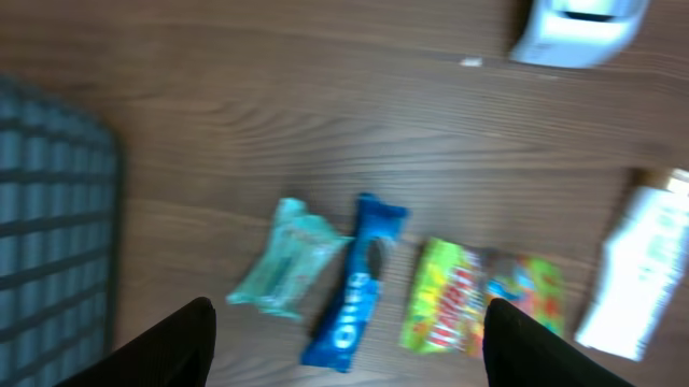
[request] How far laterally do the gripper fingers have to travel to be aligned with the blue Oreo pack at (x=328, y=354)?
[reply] Left: 0.7 in
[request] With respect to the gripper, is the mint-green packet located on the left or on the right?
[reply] Left
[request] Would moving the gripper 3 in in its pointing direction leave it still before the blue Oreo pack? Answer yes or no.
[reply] Yes
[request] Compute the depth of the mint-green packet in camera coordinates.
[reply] 14.4 in
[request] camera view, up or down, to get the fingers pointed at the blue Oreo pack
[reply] Down
